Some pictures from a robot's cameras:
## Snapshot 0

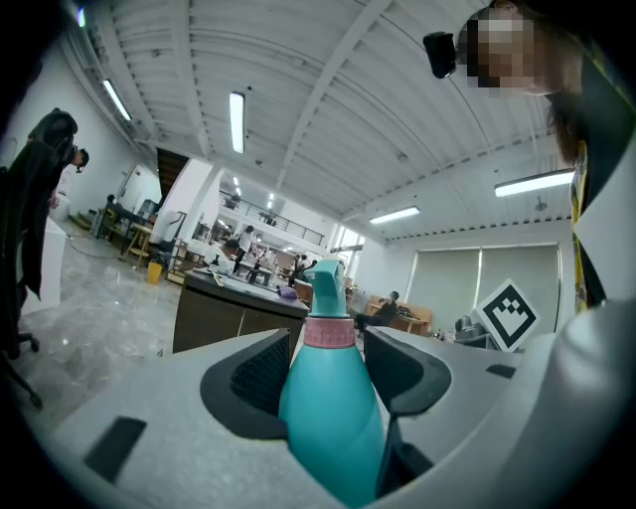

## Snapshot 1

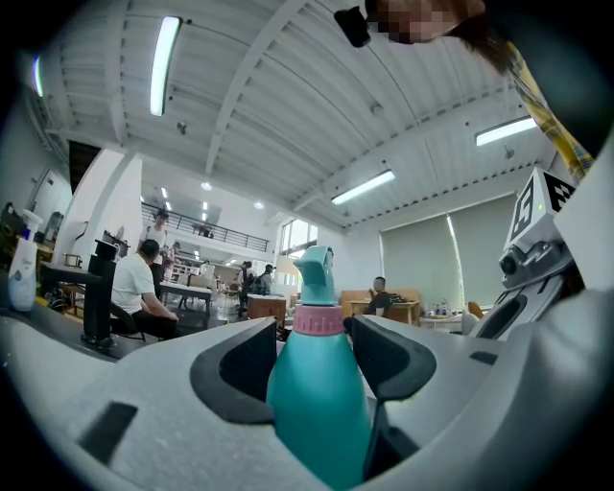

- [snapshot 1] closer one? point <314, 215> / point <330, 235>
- point <314, 215>
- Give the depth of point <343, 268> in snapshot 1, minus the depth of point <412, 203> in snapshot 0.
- 1.50 m
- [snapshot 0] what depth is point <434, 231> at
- 3.22 m
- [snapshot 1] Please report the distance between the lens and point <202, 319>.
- 1.71 m
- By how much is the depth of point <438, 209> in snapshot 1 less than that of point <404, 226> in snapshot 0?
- 1.05 m
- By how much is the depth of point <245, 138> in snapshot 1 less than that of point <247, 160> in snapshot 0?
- 1.11 m
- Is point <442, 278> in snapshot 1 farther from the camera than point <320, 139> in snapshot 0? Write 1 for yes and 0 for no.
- 1
